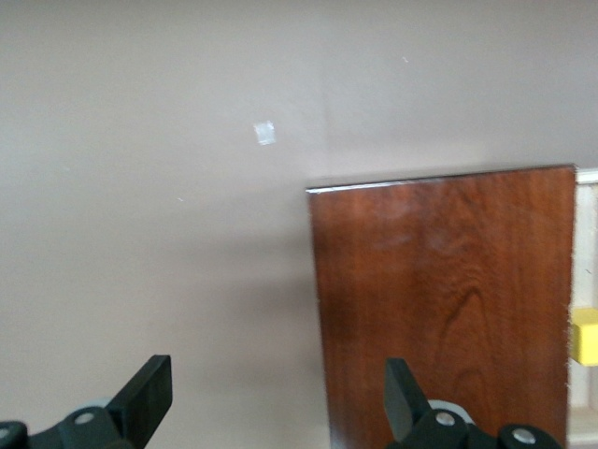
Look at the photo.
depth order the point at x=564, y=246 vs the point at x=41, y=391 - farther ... The point at x=41, y=391.
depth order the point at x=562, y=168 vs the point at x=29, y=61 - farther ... The point at x=29, y=61.
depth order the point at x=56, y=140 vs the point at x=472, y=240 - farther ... The point at x=56, y=140.
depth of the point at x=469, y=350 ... 36.8cm.
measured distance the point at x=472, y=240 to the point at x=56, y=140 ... 58.9cm.
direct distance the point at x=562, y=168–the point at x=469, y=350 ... 19.7cm.
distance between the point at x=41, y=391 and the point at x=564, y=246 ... 80.0cm.
